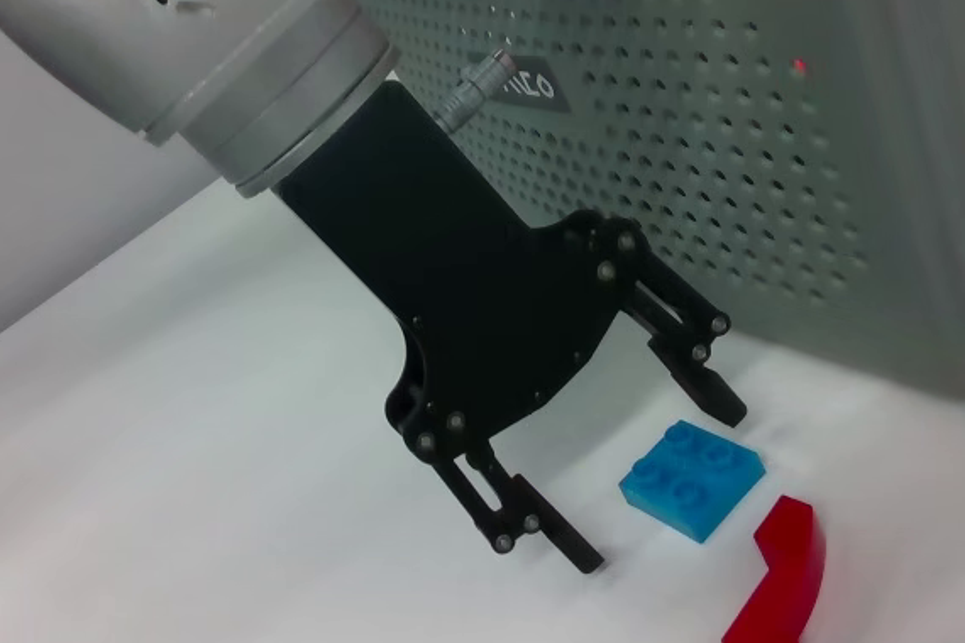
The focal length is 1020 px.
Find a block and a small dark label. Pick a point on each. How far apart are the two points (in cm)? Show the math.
Block: at (693, 476), depth ≈ 31.1 cm
Small dark label: at (529, 83), depth ≈ 34.6 cm
Gap across the image ≈ 13.4 cm
Depth gap = 34.6 - 31.1 = 3.5 cm
Total distance = √(gap across the image² + depth gap²) = √(13.4² + 3.5²) = 13.8 cm
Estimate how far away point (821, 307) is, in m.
0.306
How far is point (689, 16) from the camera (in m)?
0.258
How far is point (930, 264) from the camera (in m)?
0.261
